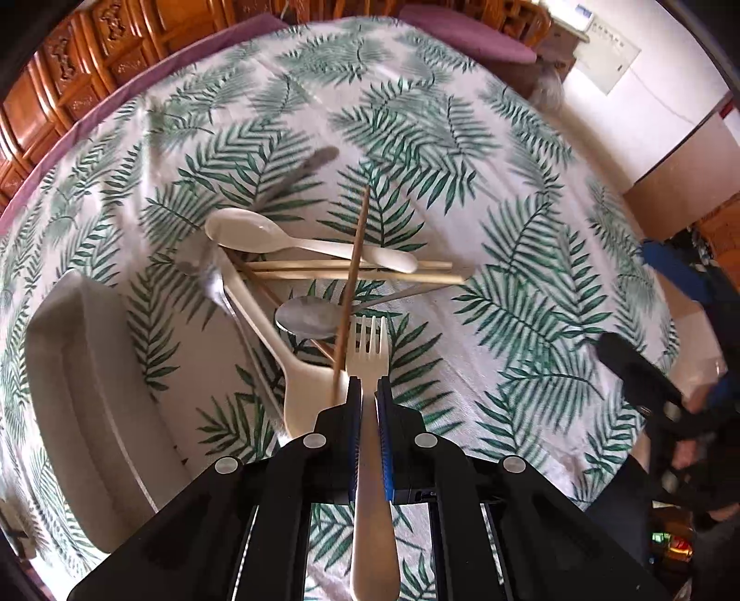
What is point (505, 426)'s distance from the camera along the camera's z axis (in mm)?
180

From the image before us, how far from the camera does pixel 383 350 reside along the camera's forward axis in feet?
0.570

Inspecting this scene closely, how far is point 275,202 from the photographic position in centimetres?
20.6

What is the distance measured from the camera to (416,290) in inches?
7.79

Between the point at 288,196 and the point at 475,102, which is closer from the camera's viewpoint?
the point at 288,196

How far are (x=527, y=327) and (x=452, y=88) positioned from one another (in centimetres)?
31.3

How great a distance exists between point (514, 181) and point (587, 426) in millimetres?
242

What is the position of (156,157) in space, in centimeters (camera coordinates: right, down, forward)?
(-23.5, -17.3, 21.2)

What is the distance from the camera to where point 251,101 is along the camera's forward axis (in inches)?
9.36

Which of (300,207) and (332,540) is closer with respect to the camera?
(332,540)

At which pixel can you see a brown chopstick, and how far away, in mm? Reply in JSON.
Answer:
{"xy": [354, 272], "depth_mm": 179}

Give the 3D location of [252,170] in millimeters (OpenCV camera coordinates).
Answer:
(-103, -127, 212)

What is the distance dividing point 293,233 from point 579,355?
0.259m

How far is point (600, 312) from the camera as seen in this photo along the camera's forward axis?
0.210 metres

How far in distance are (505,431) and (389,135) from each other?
27.6 cm

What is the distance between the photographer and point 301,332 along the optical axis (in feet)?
0.524

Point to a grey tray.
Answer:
[88,370]

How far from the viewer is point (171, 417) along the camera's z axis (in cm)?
16.0

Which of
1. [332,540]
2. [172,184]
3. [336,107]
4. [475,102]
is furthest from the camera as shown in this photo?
[475,102]

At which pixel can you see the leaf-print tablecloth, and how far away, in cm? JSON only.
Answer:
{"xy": [509, 258], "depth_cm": 21.2}
